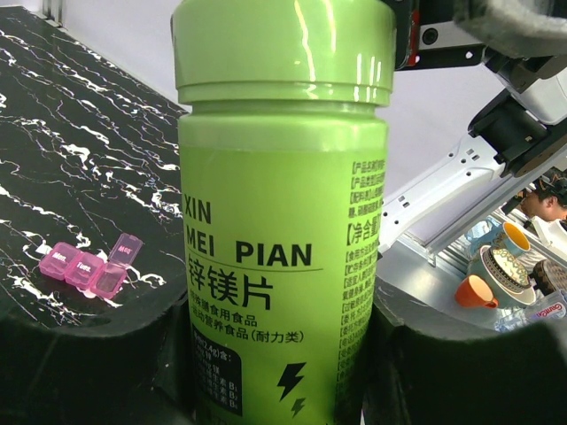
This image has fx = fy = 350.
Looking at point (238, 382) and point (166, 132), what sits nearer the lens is point (238, 382).
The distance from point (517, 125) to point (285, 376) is 45.8 cm.
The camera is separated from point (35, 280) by 38.7 cm.
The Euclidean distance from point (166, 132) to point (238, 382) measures 65.1 cm.
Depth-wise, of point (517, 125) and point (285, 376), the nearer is point (285, 376).
